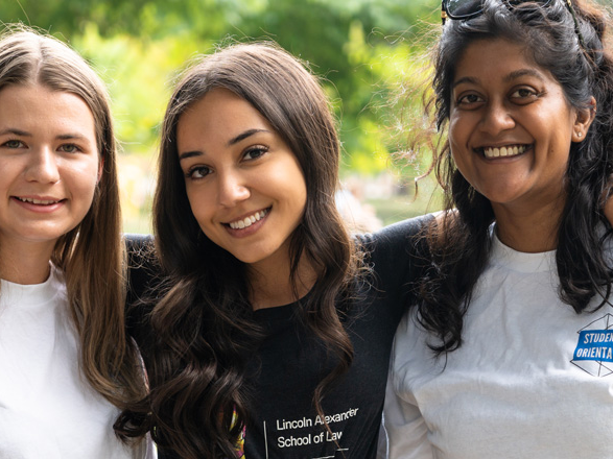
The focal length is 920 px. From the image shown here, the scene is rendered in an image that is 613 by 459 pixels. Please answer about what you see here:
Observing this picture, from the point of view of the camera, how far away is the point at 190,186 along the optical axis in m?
2.46

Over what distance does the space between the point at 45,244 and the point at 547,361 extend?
1.35 m

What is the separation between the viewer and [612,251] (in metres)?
2.34

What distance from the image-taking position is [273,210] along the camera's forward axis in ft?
8.00

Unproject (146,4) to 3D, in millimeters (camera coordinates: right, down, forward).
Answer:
(-1133, -1595, 6496)

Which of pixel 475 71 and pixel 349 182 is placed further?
pixel 349 182

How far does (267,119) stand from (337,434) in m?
0.85

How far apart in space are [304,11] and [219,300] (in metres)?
4.53

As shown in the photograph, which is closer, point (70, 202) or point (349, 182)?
point (70, 202)

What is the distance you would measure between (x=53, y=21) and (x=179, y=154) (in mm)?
4309

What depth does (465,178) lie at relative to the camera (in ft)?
8.37

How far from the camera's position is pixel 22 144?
2332 mm

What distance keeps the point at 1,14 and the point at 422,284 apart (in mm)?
4656

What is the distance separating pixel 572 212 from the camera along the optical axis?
7.76ft

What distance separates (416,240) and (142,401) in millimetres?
906

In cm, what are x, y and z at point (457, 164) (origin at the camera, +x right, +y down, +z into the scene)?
(40, -17, 243)

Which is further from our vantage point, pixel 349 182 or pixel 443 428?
pixel 349 182

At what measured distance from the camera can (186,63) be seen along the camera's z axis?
2774 millimetres

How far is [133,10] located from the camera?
6.49 m

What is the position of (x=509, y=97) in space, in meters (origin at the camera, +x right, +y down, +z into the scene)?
(0.50, -0.33, 2.30)

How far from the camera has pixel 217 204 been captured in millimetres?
2374
